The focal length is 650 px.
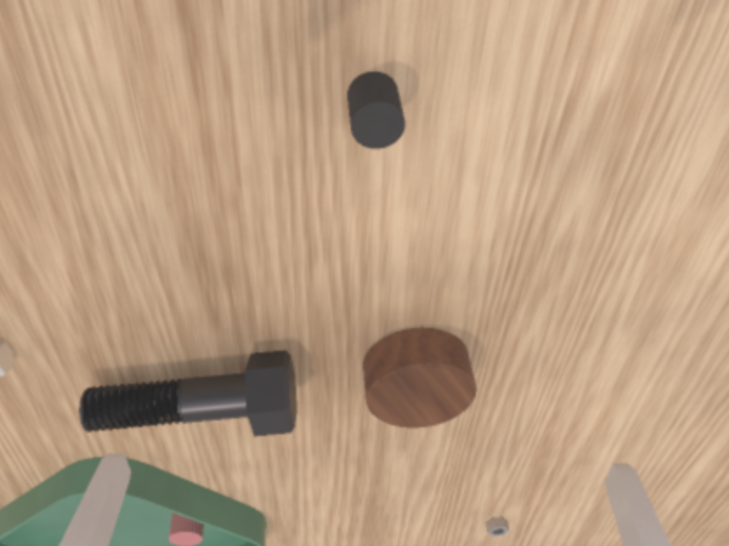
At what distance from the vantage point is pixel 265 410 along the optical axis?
0.273 meters

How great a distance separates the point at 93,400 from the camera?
282 mm

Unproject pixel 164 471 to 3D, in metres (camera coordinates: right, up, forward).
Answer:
(-0.110, -0.108, 0.362)

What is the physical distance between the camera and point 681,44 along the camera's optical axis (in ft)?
0.657

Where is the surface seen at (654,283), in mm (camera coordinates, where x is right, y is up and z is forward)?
(124, -4, 281)

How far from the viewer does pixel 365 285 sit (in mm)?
268

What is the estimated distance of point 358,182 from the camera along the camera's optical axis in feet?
0.753

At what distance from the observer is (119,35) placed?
184 millimetres

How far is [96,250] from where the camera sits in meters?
0.243

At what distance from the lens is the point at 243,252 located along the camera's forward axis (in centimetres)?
24.9

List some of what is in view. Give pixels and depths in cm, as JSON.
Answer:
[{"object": "bolt", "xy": [201, 400], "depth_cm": 28.0}, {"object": "tray", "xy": [136, 536], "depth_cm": 41.1}, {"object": "cap", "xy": [375, 110], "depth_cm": 18.7}, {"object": "cylinder", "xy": [419, 377], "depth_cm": 28.0}, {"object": "nut", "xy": [497, 525], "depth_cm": 43.1}]
